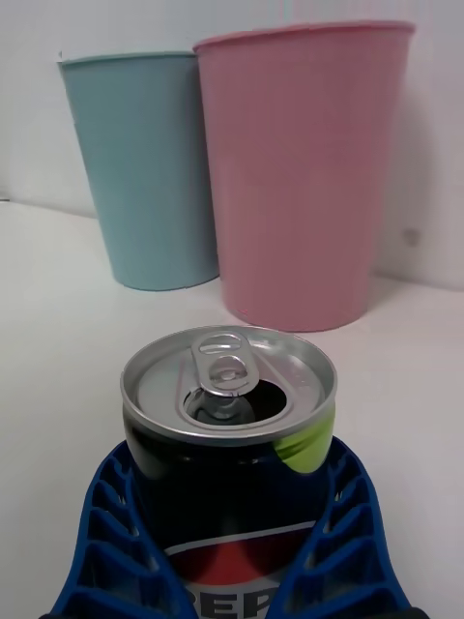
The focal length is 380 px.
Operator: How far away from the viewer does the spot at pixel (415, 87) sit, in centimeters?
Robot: About 33 centimeters.
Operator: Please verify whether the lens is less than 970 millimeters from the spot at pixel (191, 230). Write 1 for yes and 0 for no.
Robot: 1
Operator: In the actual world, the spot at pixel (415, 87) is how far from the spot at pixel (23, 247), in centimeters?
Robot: Close to 56 centimeters.
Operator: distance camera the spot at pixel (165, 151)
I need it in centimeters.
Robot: Depth: 35 centimeters.
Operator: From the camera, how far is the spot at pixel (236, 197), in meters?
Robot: Somewhere near 0.30 meters.
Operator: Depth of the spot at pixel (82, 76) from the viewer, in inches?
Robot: Around 13 inches.
